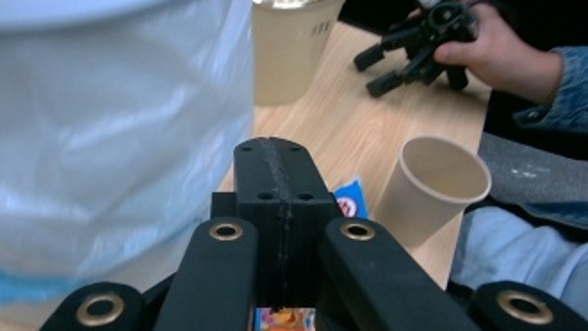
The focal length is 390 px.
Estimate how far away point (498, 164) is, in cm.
143.1
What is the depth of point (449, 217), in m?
0.31
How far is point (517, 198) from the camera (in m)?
1.33
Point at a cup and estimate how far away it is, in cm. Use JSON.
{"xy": [446, 166], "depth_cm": 32.6}
